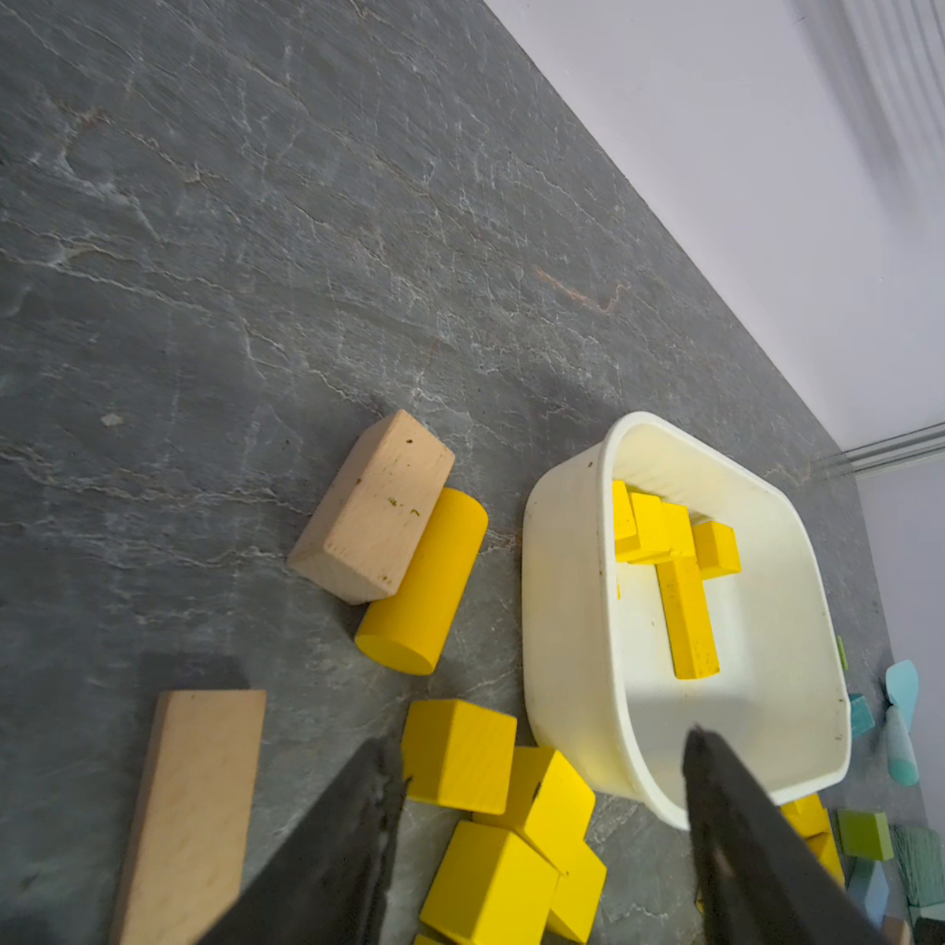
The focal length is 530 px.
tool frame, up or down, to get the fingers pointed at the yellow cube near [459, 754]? down
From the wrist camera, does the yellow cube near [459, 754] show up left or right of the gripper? left
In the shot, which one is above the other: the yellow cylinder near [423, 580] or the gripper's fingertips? the yellow cylinder near [423, 580]
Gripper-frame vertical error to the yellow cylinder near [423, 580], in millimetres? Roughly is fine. down: 31 millimetres
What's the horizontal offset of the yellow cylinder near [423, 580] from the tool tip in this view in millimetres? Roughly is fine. left: 38 millimetres
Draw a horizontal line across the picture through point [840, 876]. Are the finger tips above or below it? above
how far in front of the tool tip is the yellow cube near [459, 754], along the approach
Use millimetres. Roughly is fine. ~55 millimetres
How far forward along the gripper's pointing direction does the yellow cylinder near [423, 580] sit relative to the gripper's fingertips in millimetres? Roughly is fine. ~88 millimetres
